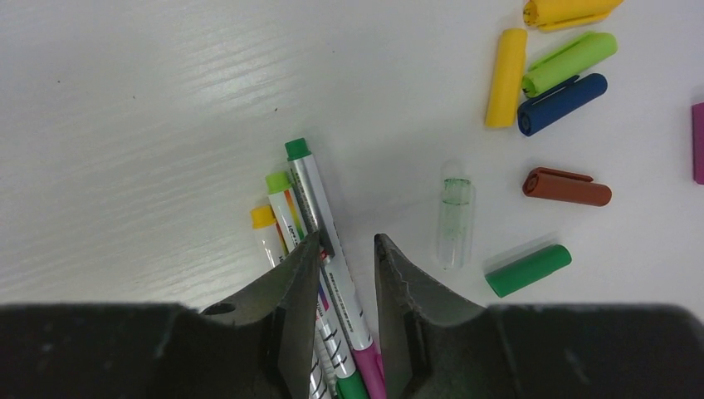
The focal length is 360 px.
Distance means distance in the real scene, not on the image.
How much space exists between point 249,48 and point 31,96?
8.5 cm

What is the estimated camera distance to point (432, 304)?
7.7 cm

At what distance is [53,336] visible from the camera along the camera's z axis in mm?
33

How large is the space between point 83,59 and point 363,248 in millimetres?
137

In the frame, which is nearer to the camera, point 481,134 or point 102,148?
point 102,148

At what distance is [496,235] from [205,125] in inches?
5.61

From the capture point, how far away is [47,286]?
0.491 ft

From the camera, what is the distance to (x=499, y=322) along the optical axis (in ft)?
0.110

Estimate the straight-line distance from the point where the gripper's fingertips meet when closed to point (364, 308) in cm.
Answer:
4.2

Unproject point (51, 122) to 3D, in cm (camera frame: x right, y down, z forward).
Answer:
(-11.7, -3.1, 14.0)

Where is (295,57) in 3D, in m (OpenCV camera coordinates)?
(-0.022, -0.059, 0.148)

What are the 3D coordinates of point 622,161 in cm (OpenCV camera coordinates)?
(13.6, -2.0, 17.7)

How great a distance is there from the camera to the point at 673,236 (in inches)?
7.44

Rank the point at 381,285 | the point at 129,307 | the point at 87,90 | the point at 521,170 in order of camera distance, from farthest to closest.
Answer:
the point at 521,170
the point at 87,90
the point at 381,285
the point at 129,307

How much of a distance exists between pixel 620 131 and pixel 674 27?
53 millimetres

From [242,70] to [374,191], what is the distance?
75mm

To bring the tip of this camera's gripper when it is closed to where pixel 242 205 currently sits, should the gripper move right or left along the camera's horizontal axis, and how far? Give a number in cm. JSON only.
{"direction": "left", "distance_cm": 4.5}

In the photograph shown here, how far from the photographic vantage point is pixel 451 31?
15.5cm

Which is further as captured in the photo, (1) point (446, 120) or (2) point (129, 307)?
(1) point (446, 120)

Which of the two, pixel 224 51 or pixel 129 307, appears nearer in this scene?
pixel 129 307

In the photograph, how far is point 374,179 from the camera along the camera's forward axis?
0.161m

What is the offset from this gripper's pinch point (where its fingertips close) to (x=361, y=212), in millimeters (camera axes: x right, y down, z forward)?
(7, -12, 14)

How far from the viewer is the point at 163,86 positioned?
0.143m

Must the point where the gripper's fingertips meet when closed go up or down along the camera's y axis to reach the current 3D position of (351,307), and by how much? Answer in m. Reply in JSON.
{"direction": "down", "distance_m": 0.032}

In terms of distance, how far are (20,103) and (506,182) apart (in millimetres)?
206

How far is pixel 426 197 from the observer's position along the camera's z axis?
0.166 m

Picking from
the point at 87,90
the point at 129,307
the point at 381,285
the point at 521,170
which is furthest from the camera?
the point at 521,170
